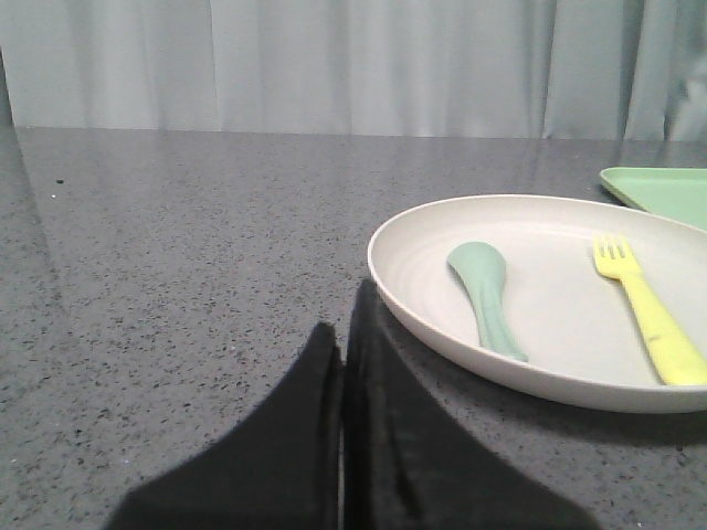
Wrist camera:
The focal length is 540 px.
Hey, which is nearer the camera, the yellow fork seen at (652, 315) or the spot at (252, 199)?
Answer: The yellow fork seen at (652, 315) is closer to the camera.
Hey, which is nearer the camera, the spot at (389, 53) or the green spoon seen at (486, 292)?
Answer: The green spoon seen at (486, 292) is closer to the camera.
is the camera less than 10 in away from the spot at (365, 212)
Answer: No
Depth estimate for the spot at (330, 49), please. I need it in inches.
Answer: Estimated at 28.0 in.
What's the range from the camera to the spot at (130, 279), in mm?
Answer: That's 344 mm.
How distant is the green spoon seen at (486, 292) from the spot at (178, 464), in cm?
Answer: About 18.1 cm.
